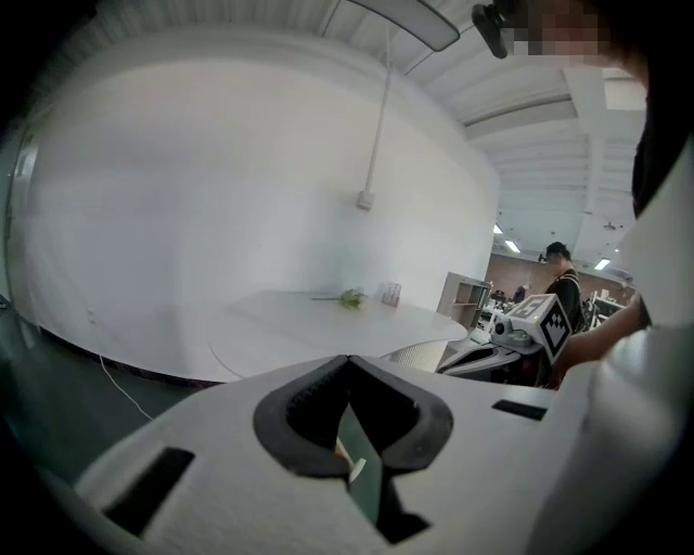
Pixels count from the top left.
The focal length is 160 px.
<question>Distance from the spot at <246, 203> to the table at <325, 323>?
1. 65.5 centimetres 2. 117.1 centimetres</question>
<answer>1</answer>
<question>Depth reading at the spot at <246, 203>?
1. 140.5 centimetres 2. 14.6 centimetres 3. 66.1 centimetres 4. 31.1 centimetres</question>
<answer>3</answer>
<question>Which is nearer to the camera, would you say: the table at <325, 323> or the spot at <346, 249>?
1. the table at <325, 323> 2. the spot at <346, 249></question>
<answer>1</answer>
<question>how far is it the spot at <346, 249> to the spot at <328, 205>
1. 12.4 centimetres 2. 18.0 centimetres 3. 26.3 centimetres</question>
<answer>3</answer>
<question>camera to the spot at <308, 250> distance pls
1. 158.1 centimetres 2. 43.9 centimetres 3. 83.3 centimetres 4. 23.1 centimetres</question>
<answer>3</answer>
